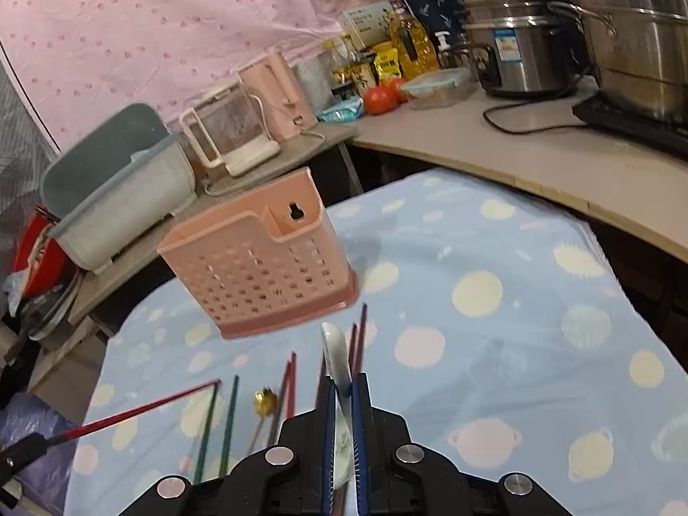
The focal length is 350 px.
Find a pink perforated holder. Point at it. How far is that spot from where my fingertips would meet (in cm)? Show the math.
Where the fingertips would meet: at (346, 398), depth ≈ 12.9 cm
Pink perforated holder: at (264, 261), depth ≈ 34.8 cm
Ahead = object depth - fingertip depth = 34.8 - 12.9 = 21.9 cm
Right of the fingertips ≈ -8.2 cm
Down from the fingertips ≈ -7.7 cm
Straight-line distance = sqrt(ahead^2 + right^2 + down^2) = sqrt(21.9^2 + (-8.2)^2 + (-7.7)^2) = 24.6 cm
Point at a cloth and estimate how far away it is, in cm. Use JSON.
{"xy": [514, 355], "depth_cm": 26.2}
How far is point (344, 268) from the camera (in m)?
0.376
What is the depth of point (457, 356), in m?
0.286
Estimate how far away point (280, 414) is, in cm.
31.1
